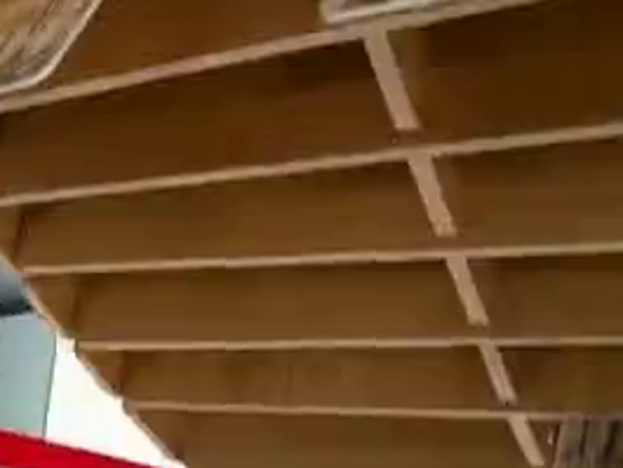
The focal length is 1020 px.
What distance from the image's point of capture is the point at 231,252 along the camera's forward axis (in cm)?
20.9

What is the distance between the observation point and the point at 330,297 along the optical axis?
224 mm

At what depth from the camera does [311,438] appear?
0.277 m

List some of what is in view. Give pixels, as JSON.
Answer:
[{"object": "rack", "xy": [555, 255]}]

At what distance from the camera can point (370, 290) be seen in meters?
0.221

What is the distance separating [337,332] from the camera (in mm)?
220
